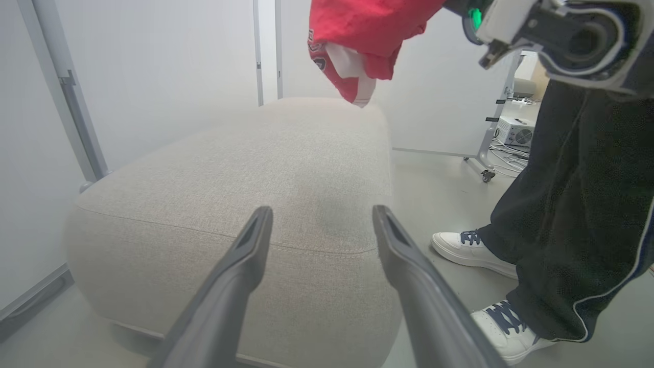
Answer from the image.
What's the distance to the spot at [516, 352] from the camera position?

About 46.5 centimeters from the camera.

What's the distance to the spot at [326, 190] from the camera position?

About 37.7 centimeters from the camera.

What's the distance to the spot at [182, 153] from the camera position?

About 47.7 centimeters from the camera.

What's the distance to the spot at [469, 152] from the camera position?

About 124.3 centimeters from the camera.

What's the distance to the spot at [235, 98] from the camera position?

About 122.6 centimeters from the camera.

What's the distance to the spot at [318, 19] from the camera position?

About 19.6 centimeters from the camera.

